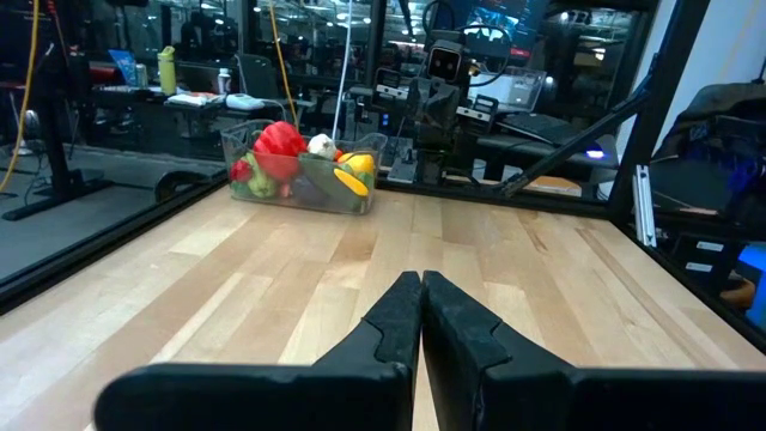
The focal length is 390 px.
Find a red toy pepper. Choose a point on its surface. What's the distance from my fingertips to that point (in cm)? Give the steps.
Where the fingertips would meet: pixel (422, 287), depth ≈ 11.0 cm
Red toy pepper: pixel (280, 144), depth ≈ 60.9 cm
Ahead = object depth − fingertip depth = 60.9 − 11.0 = 49.9 cm
Right of the fingertips ≈ -17.7 cm
Down from the fingertips ≈ -13.8 cm
Distance = √(ahead² + right² + down²) = √(49.9² + (-17.7)² + (-13.8)²) = 54.7 cm
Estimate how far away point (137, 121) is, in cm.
342.0
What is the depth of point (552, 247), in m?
0.585
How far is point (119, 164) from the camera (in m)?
3.323
